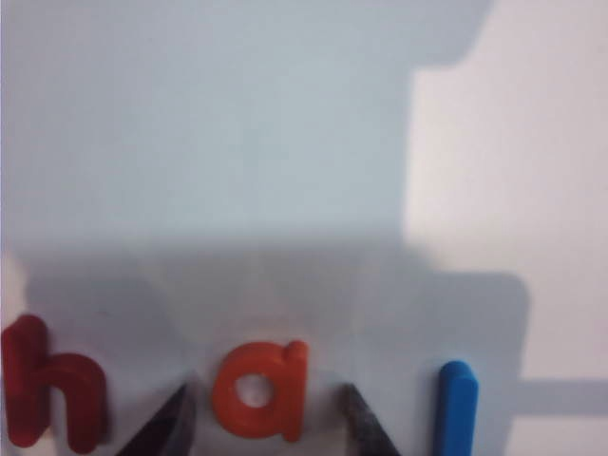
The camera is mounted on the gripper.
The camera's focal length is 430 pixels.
Query: Could you tell me how far apart the straight light blue bar-shaped letter at pixel (455, 409) and the spot at (110, 237) really are? Round it. Use a full sentence.
Result: In the real scene, the straight light blue bar-shaped letter at pixel (455, 409) and the spot at (110, 237) are separated by 3 inches, point to point.
Query: The spot at (475, 390) to the spot at (295, 16), how far? Round it. Use a full sentence.
Result: Going straight from the spot at (475, 390) to the spot at (295, 16) covers 3 inches.
Query: Need depth of the spot at (110, 237) from the camera. Round it. Use a full sentence.
Result: From where the picture was taken, the spot at (110, 237) is about 4 inches away.
Query: The straight light blue bar-shaped letter at pixel (455, 409) closer than 6 inches to the lens? Yes or no?
Result: yes
